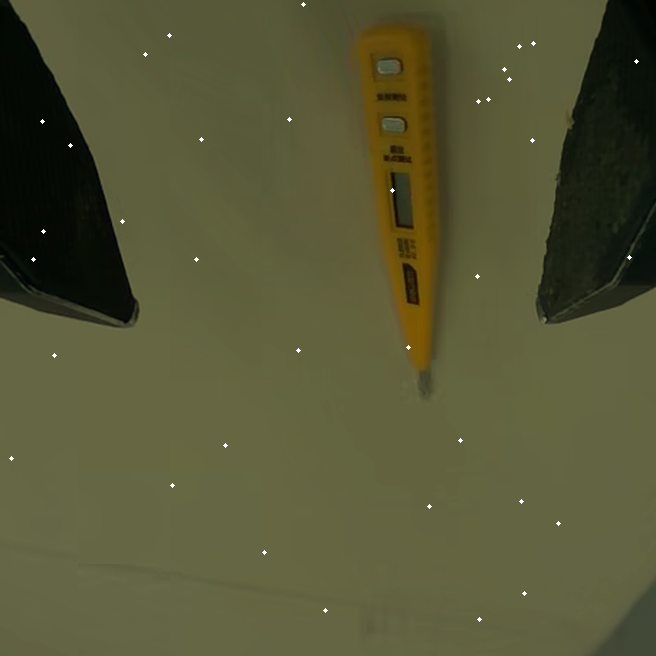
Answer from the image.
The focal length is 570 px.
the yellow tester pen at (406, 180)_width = 1.8 cm.
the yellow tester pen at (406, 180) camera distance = 16.3 cm.
